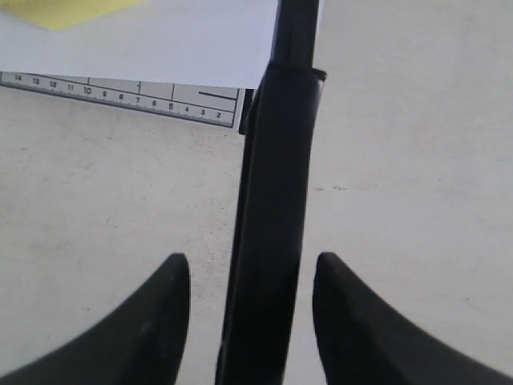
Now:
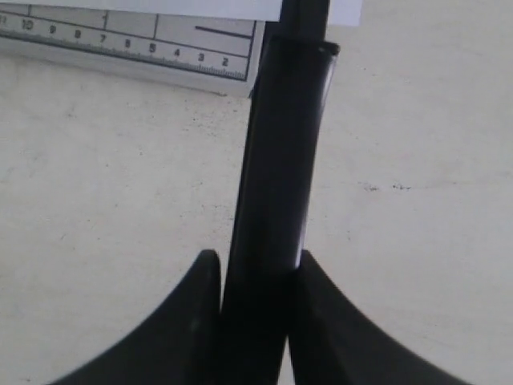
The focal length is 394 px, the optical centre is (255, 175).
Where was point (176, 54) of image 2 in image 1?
[186, 110]
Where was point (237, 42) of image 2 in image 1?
[227, 102]
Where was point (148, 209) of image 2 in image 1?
[166, 201]
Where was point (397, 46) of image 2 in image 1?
[341, 90]
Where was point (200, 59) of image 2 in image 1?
[202, 113]
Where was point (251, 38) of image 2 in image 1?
[236, 99]
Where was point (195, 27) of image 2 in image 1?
[198, 92]
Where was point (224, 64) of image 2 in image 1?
[218, 117]
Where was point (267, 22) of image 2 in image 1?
[246, 90]
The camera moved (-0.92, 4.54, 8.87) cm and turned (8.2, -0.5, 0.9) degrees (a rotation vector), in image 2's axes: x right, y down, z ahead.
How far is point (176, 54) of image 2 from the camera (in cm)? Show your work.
Same point in image 1: (186, 110)
Lens distortion: small
With the camera's turn undone = (186, 110) rotated by (-8.2, 0.5, -0.9) degrees = (190, 168)
Parallax in y = 168 - 54 = 114 px
Pixels from centre = 168 - 175 = -7 px
Depth = (focal length × move down - pixels from centre × move ahead) / parallax = (394 × 4.54 - (-7) × 8.87) / 114 = (1788.76 - (-62.09)) / 114 = 1850.85 / 114 = 16.2 cm
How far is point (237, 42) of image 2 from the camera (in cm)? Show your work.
Same point in image 1: (227, 102)
Lens distortion: small
With the camera's turn undone = (227, 102) rotated by (-8.2, 0.5, -0.9) degrees = (230, 160)
Parallax in y = 160 - 42 = 118 px
Pixels from centre = 160 - 175 = -15 px
Depth = (focal length × move down - pixels from centre × move ahead) / parallax = (394 × 4.54 - (-15) × 8.87) / 118 = (1788.76 - (-133.05)) / 118 = 1921.81 / 118 = 16.3 cm
